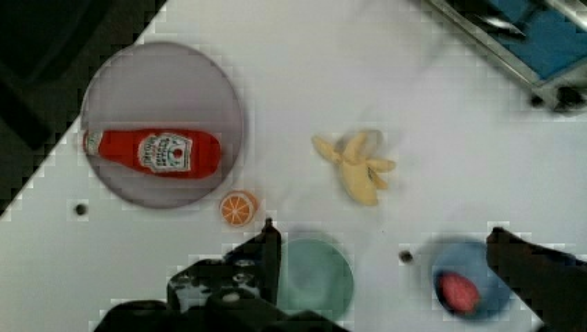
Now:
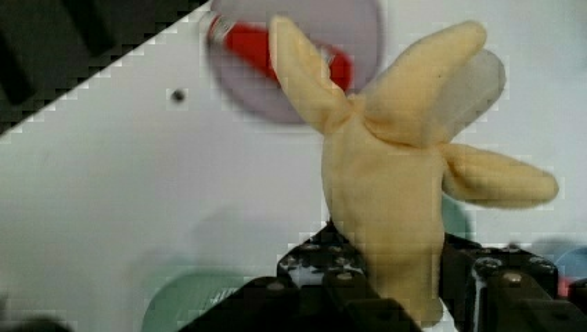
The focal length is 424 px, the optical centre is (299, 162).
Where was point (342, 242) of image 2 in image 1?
on the gripper
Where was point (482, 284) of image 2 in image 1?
on the gripper
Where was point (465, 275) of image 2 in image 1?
on the gripper
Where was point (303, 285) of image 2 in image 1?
on the gripper
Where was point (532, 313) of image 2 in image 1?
on the gripper
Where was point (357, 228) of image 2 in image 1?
moved
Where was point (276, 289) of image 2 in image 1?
on the gripper
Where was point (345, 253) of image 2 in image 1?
on the gripper
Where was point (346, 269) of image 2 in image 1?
on the gripper
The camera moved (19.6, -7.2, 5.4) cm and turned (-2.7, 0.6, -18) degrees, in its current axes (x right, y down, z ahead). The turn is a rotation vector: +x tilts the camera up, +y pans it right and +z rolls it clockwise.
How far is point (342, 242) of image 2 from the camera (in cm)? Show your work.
Same point in image 1: it moves with the camera, so can't triangulate
Depth ≈ 13.9 cm
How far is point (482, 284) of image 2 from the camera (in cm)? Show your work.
Same point in image 1: it moves with the camera, so can't triangulate
Depth ≈ 11.9 cm
